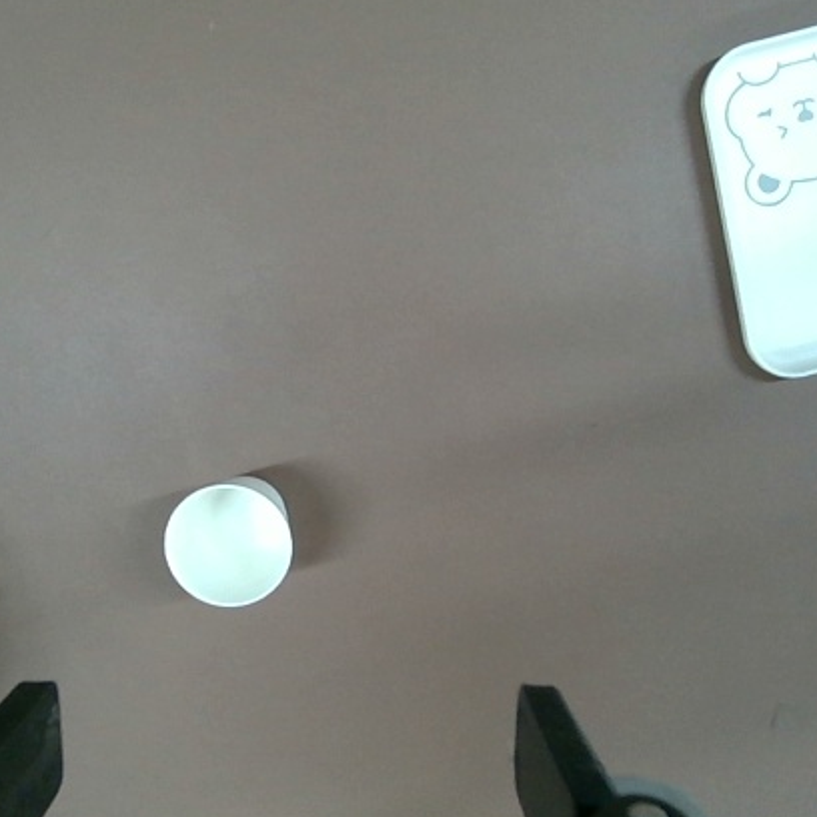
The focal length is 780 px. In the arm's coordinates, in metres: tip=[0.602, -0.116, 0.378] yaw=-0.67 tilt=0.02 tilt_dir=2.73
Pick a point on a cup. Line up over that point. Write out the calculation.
Cup: pixel (253, 543)
Spot straight below the gripper: (332, 471)
Gap right in the picture: about -0.050 m
Gap up in the picture: about -0.038 m
Picture right, in the arm's axes = (cos(yaw), sin(yaw)) = (cos(-0.67), sin(-0.67)) = (0.784, -0.621)
Picture up, in the arm's axes = (-sin(yaw), cos(yaw)) = (0.621, 0.784)
Move = gap right * picture right + gap up * picture up = -0.050 * (0.784, -0.621) + (-0.038) * (0.621, 0.784) = (-0.063, 0.001) m
Target = tip + move = (0.602, -0.116) + (-0.063, 0.001) = (0.539, -0.115) m
Distance to move = sqrt((-0.063)^2 + 0.001^2) = 0.063 m
Lined up before the move (within 0.02 m)? 0.063 >= 0.02, so no
